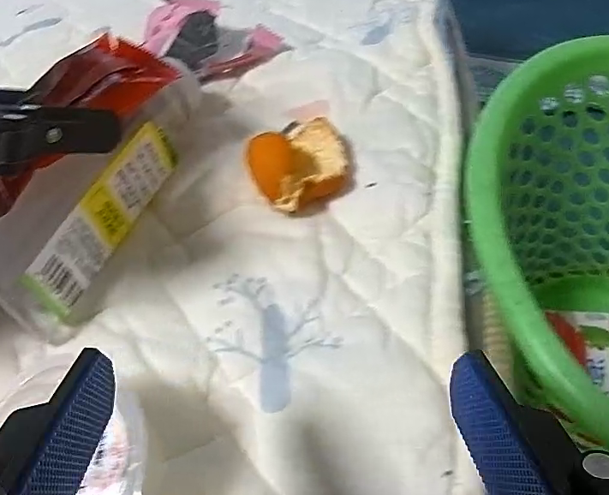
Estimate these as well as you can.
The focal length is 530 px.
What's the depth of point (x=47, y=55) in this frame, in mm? 412 mm
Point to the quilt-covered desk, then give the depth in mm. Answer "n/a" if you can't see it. (x=347, y=26), 339 mm
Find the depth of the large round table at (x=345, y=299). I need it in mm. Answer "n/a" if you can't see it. n/a
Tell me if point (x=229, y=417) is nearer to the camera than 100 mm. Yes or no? no
